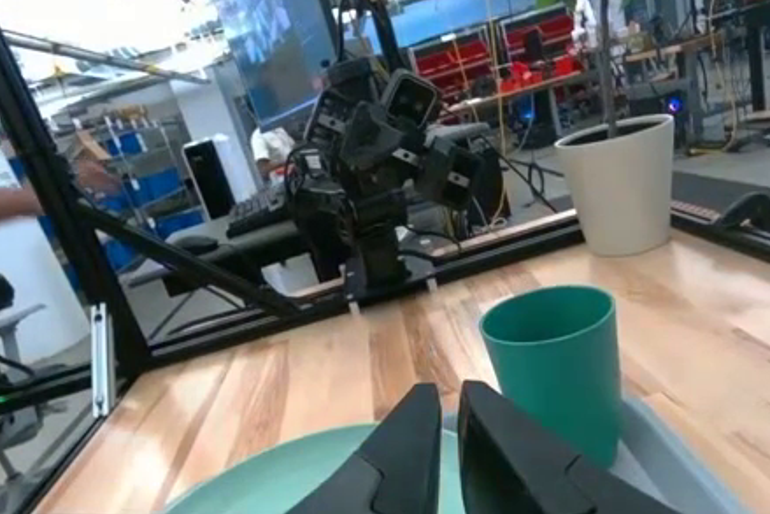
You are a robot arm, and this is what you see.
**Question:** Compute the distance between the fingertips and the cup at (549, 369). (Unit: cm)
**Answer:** That's about 20.9 centimetres.

